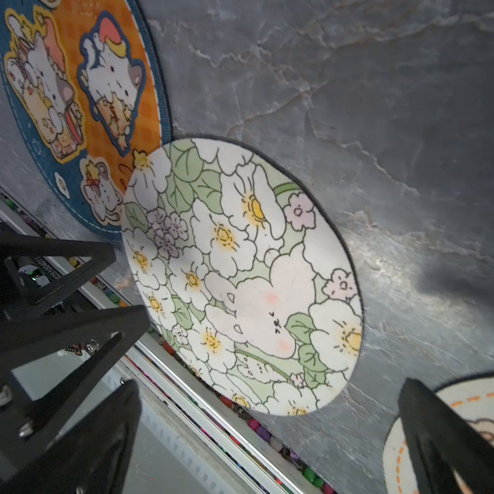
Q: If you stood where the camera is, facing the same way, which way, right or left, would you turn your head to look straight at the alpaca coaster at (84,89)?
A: Left.
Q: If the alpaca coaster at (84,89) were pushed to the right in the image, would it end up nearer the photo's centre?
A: Yes.
